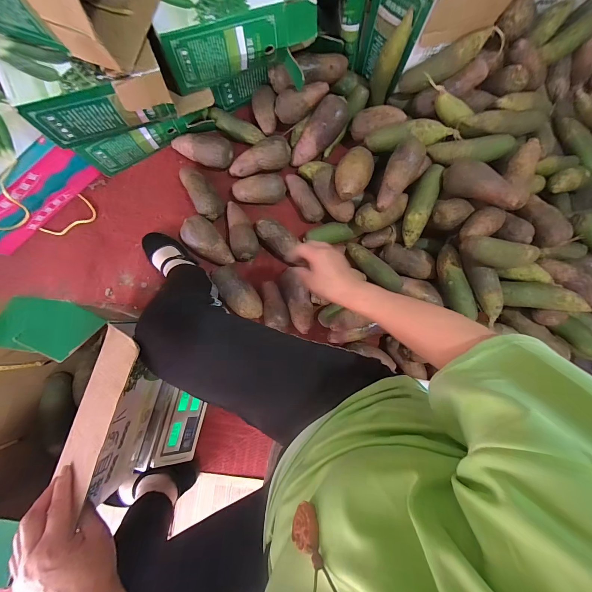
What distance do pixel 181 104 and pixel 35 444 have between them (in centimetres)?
76.7

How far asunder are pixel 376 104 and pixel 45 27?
0.688 meters

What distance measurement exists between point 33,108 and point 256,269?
0.534 meters

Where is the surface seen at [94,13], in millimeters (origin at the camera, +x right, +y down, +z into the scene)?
(-375, -526, 512)

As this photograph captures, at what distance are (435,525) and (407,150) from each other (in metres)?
0.674

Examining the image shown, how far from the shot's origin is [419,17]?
576 mm

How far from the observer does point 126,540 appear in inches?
18.98

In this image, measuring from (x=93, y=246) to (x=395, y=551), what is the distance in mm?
910

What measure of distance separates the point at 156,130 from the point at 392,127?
59.1 centimetres

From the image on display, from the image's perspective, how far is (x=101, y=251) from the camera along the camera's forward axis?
765 millimetres

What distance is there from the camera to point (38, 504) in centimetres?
30.4

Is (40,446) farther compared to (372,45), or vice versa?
(372,45)

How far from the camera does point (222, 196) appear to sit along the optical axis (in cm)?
78.2

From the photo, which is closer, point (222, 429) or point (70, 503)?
point (70, 503)

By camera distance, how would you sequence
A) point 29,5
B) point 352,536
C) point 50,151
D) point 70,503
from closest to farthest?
1. point 352,536
2. point 70,503
3. point 29,5
4. point 50,151

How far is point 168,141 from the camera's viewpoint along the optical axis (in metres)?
0.756

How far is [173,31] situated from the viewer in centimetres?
52.2

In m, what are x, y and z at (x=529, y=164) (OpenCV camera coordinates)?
(0.531, -0.299, 0.625)

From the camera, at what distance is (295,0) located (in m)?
0.557

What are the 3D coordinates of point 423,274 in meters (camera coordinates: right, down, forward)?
(0.334, -0.056, 0.719)

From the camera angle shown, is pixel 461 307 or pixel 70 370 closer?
pixel 70 370

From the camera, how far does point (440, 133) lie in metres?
0.647

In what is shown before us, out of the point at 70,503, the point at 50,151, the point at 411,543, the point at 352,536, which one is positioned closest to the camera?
the point at 411,543
